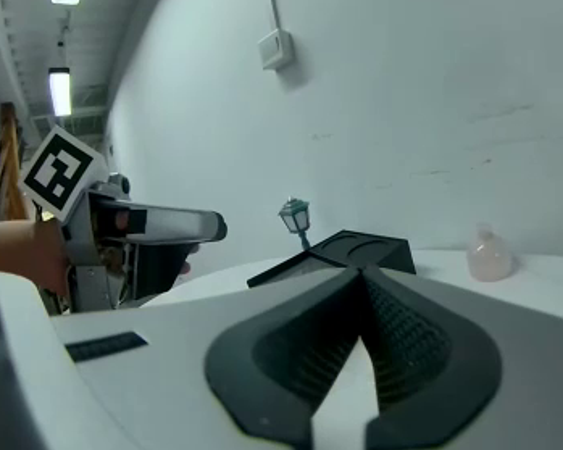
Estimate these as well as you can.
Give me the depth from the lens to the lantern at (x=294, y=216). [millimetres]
590 millimetres, roughly.
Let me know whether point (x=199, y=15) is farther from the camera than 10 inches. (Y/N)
Y.
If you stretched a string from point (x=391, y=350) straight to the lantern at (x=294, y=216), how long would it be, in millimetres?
I'd say 507 millimetres.
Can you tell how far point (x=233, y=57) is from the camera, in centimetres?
It's about 73.4 centimetres away.
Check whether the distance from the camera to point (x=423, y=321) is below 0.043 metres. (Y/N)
N.
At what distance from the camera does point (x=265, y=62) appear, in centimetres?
Maybe 57.8 centimetres.
